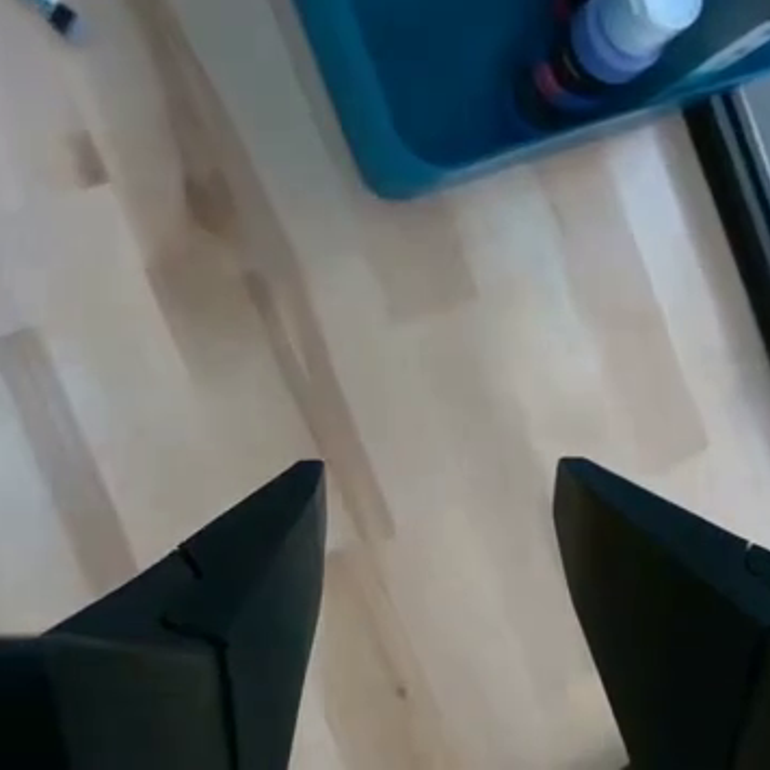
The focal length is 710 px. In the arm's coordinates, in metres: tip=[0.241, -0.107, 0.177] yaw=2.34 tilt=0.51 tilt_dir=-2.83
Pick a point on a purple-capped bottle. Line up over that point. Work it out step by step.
Purple-capped bottle: at (626, 33)
Going straight down, the gripper lands at: (306, 462)
Error right in the picture: about 0.098 m
Error up in the picture: about 0.149 m
Picture right, in the arm's axes = (cos(yaw), sin(yaw)) = (cos(2.34), sin(2.34)) = (-0.696, 0.718)
Picture up, in the arm's axes = (-sin(yaw), cos(yaw)) = (-0.718, -0.696)
Move = error right * picture right + error up * picture up = 0.098 * (-0.696, 0.718) + 0.149 * (-0.718, -0.696) = (-0.175, -0.033) m
Target = tip + move = (0.241, -0.107) + (-0.175, -0.033) = (0.066, -0.140) m
Distance to move = sqrt((-0.175)^2 + (-0.033)^2) = 0.178 m
Already lined up (within 0.02 m)? 0.178 >= 0.02, so no
